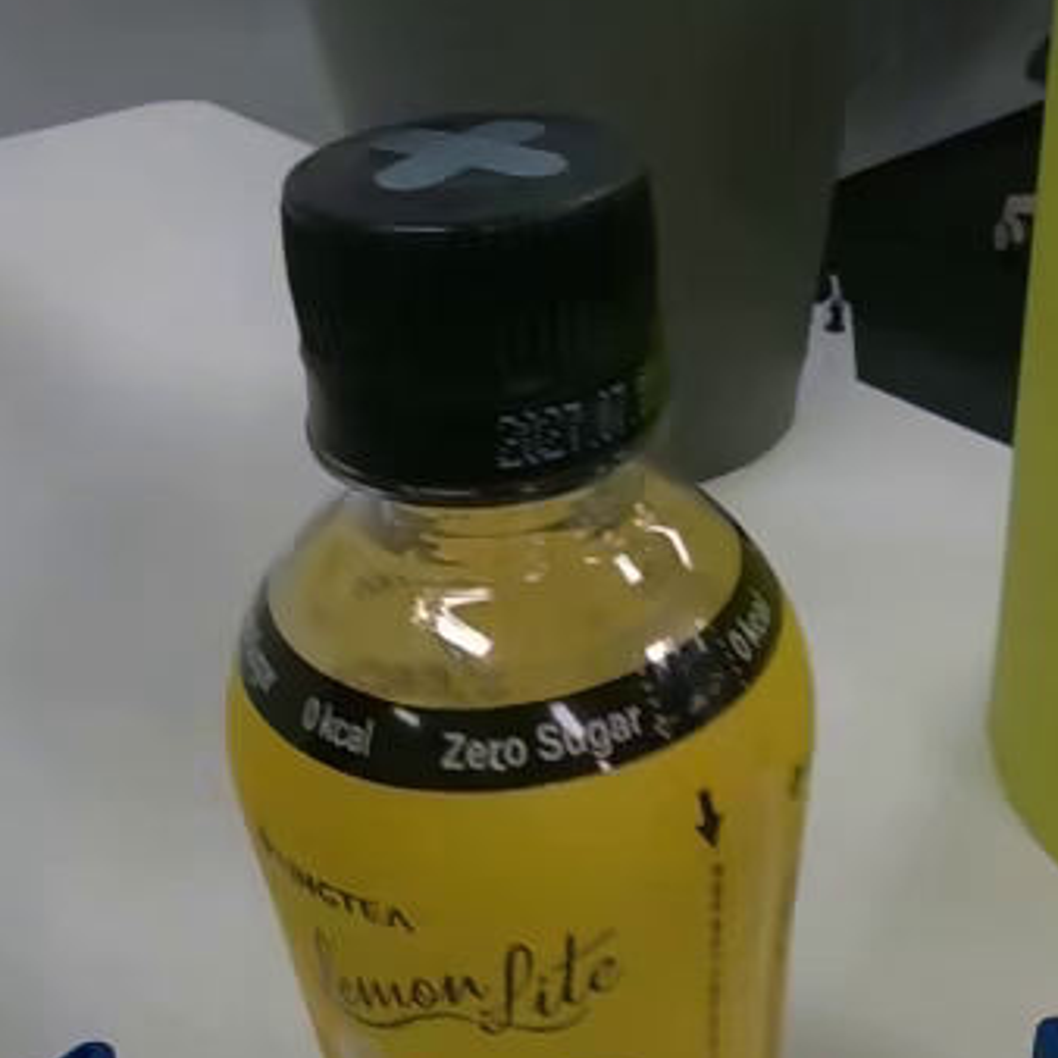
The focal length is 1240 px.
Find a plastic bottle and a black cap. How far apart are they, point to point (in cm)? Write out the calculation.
Plastic bottle: at (518, 774), depth ≈ 10.8 cm
Black cap: at (446, 308), depth ≈ 9.3 cm
Difference across the image ≈ 3.6 cm
Depth difference = 10.8 - 9.3 = 1.5 cm
Distance = √(difference across the image² + depth difference²) = √(3.6² + 1.5²) = 3.9 cm
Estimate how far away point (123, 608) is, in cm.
41.9
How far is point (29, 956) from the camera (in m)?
0.305
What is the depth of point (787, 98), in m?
0.370
